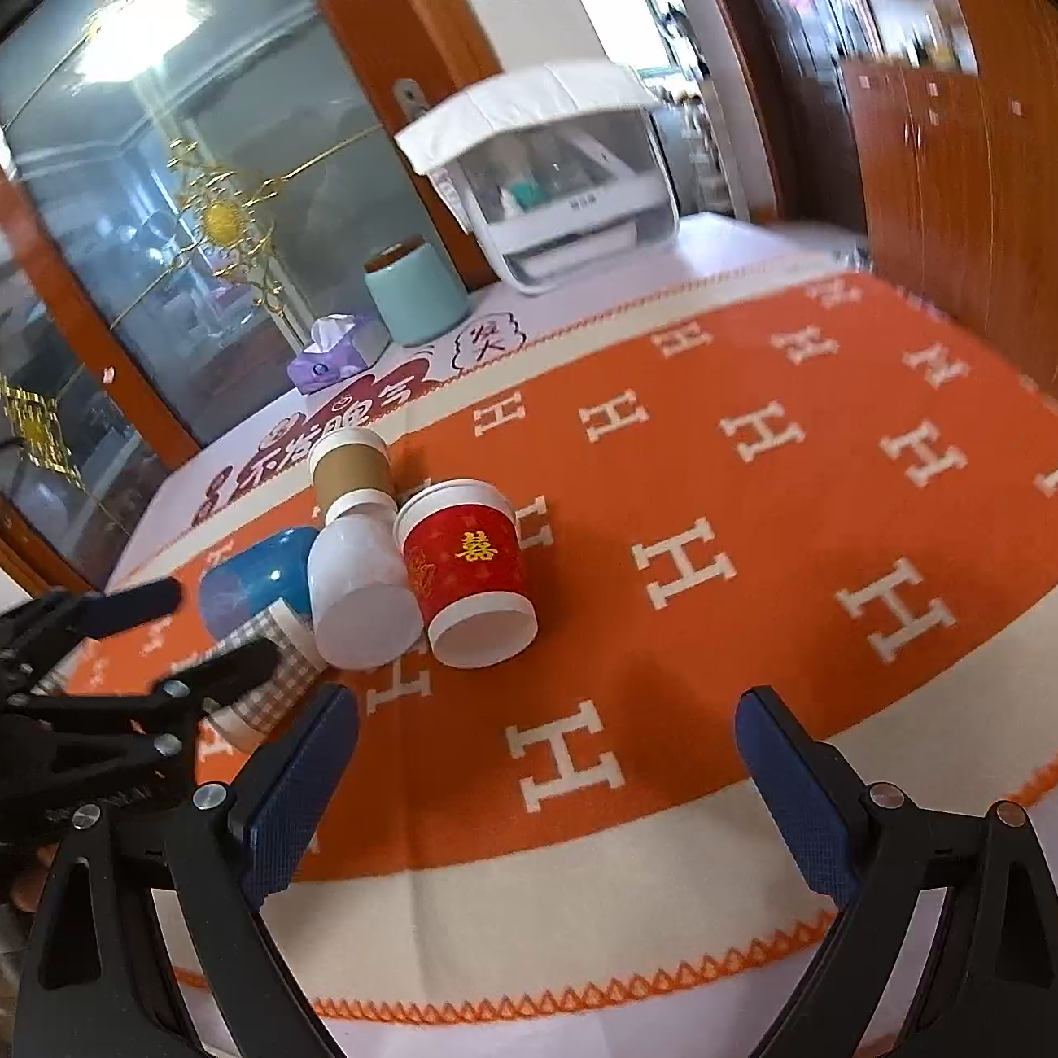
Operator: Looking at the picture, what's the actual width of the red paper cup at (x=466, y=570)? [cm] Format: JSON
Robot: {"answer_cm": 5.8}
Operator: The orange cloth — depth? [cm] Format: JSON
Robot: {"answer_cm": 26.2}
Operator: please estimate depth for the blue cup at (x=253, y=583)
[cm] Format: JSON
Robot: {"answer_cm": 30.5}
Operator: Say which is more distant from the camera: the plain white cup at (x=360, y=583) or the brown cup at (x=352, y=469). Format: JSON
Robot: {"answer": "brown cup"}
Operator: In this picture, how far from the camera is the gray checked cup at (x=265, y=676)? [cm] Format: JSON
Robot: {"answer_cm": 15.6}
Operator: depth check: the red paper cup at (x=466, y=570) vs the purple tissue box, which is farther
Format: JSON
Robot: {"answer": "purple tissue box"}
